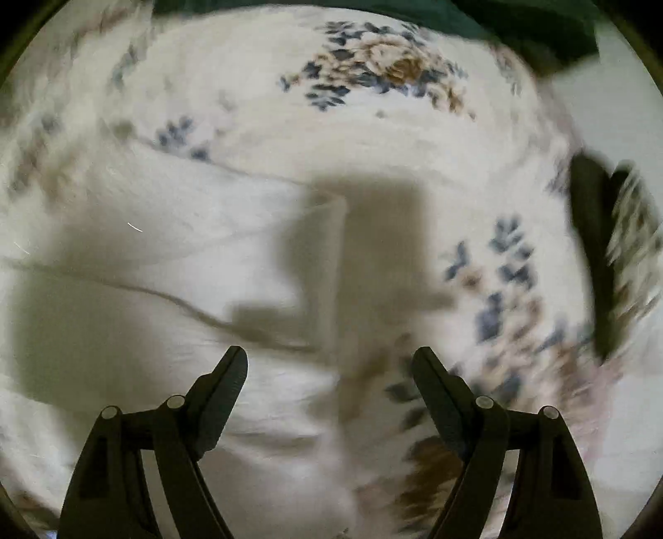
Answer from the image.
point <480, 148> z distance from camera: 6.4 inches
camera-to-point <510, 177> distance: 6.6 inches
distance camera to point <212, 222>: 4.8 inches
point <504, 304> camera depth: 6.1 inches
camera range to point <423, 319>: 5.7 inches
point <271, 241> distance from lens: 5.0 inches
point <222, 114> depth estimate: 4.7 inches
